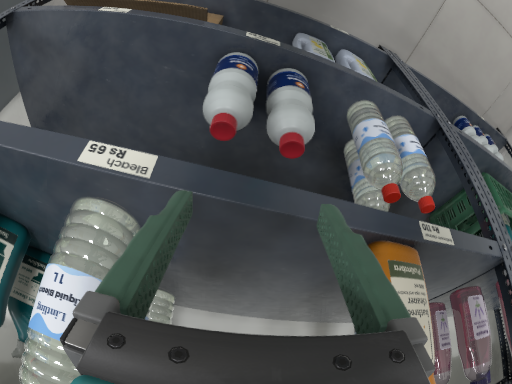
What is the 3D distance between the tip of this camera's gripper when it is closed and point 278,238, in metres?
0.107

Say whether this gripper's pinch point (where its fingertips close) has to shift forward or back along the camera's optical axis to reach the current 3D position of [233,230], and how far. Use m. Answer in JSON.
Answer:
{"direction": "forward", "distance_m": 0.090}

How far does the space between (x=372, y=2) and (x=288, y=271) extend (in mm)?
945

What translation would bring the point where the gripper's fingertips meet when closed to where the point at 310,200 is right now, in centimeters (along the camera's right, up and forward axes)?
(5.1, 0.3, 8.0)

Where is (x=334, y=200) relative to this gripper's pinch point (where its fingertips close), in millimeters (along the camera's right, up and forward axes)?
(78, 3, 90)

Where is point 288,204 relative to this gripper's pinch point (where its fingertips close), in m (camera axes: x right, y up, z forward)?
(0.029, 0.000, 0.069)

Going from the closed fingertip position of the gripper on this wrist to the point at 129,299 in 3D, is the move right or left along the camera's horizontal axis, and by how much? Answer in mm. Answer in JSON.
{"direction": "left", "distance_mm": 41}

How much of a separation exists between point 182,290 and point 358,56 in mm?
900

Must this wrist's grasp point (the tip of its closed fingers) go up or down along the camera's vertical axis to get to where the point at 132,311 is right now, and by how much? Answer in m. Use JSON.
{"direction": "down", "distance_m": 0.027}

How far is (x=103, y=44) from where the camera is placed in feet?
1.479

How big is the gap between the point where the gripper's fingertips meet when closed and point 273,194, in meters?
0.073

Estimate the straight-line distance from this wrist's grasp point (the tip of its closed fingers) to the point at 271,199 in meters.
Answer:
0.068

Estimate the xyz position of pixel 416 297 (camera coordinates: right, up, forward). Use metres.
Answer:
(0.165, -0.108, 0.225)

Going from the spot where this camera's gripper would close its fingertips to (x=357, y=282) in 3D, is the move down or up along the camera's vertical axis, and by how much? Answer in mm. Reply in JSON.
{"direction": "down", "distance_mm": 25}

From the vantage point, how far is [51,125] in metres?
0.627

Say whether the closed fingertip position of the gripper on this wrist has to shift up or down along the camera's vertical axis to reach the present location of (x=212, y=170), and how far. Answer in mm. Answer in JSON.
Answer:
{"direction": "up", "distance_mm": 30}

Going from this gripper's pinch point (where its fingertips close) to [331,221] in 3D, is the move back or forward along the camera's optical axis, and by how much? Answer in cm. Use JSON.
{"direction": "back", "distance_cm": 2.5}

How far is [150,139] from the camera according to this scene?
0.675m

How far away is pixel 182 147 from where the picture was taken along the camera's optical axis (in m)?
0.695

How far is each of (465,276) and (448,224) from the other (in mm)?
496
